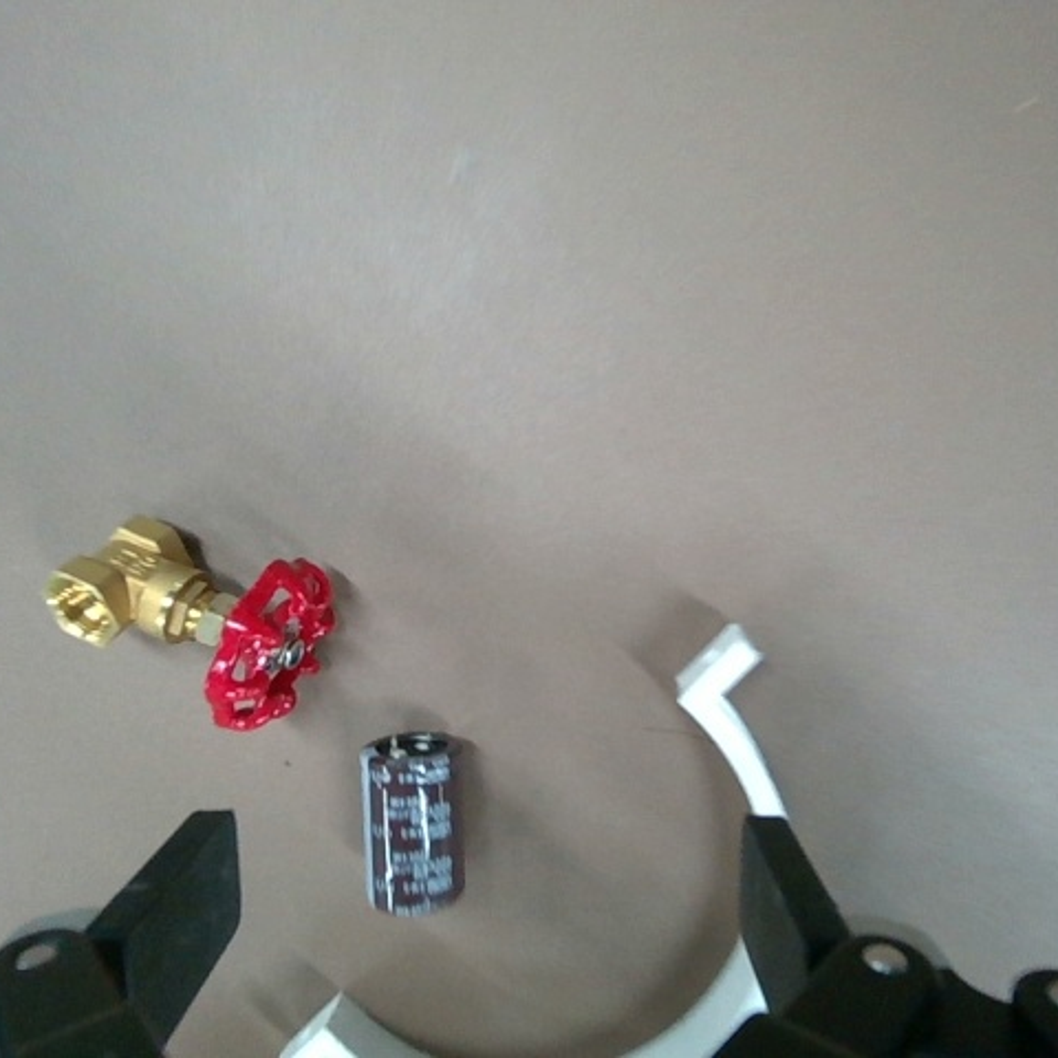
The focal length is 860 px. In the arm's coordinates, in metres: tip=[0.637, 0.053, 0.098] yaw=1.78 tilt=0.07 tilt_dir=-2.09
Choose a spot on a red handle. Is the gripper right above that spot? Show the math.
Red handle: pixel (243, 682)
Going straight down, the gripper lands at: (529, 723)
Offset right in the image: about -0.072 m
Offset up in the image: about 0.022 m
Image right, in the arm's axes = (cos(yaw), sin(yaw)) = (cos(1.78), sin(1.78)) = (-0.208, 0.978)
Image up, in the arm's axes = (-sin(yaw), cos(yaw)) = (-0.978, -0.208)
Move = offset right * image right + offset up * image up = -0.072 * (-0.208, 0.978) + 0.022 * (-0.978, -0.208) = (-0.007, -0.075) m
New position = tip + move = (0.637, 0.053) + (-0.007, -0.075) = (0.630, -0.022) m
Length of the move = sqrt((-0.007)^2 + (-0.075)^2) = 0.075 m
Lined up (within 0.02 m)? 0.075 >= 0.02, so no
